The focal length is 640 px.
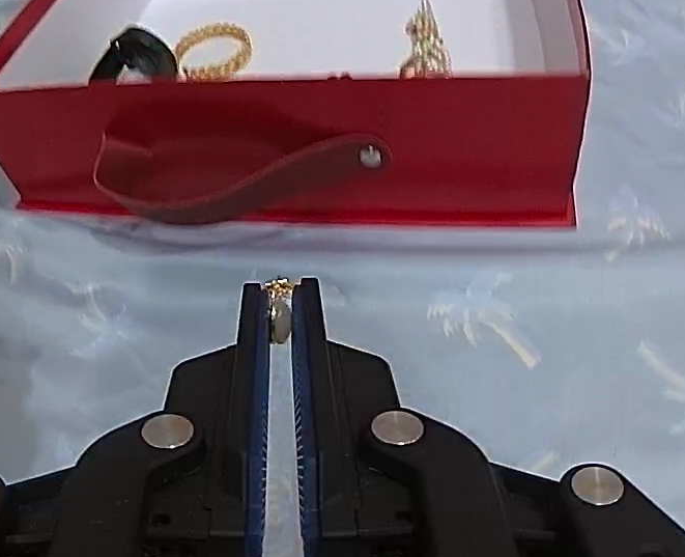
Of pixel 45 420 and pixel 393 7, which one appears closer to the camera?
pixel 45 420

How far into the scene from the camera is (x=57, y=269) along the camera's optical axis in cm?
32.4

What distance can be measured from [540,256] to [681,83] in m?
0.180

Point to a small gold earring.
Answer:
(278, 304)

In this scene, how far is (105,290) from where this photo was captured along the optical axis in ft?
1.023

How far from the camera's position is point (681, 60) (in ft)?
1.215

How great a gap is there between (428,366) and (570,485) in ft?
0.632

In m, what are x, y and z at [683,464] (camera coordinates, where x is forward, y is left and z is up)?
(0.219, -0.132, -0.078)

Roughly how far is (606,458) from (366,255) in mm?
145

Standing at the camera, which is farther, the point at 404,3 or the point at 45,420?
the point at 404,3

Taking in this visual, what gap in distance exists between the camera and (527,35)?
0.384 meters

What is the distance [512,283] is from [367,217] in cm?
8.0

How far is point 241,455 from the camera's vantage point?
0.082 m

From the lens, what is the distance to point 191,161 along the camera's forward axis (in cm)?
30.5

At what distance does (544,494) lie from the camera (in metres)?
0.079

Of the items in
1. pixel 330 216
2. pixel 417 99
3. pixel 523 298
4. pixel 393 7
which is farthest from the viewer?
pixel 393 7

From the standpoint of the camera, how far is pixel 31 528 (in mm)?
70

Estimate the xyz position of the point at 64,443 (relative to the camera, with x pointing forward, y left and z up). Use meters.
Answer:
(0.256, 0.117, -0.076)
